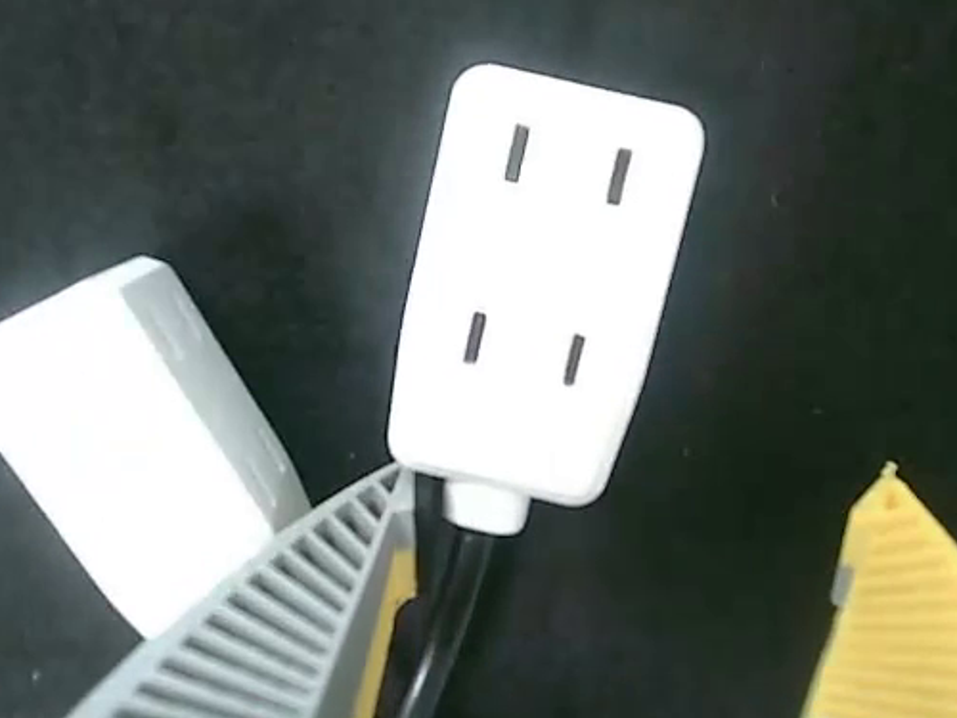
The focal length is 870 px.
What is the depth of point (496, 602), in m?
0.124
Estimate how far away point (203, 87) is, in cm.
11.4
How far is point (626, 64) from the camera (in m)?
0.108
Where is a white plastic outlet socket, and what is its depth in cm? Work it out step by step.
Position in the image: (561, 179)
Edge pixels: (494, 484), (585, 87)
Size in the image = √((585 - 494)² + (484 - 87)²) = 407 px
Physical size ≈ 4.5 cm
Depth = focal length · physical size / size in the image = 870 · 4.5 / 407 = 9.6 cm
